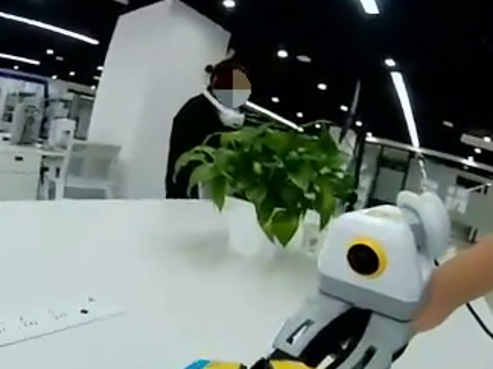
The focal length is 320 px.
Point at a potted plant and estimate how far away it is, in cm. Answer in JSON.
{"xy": [279, 178], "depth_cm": 63.4}
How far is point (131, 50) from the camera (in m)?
2.98
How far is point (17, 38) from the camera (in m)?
3.60
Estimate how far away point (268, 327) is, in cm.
42.6
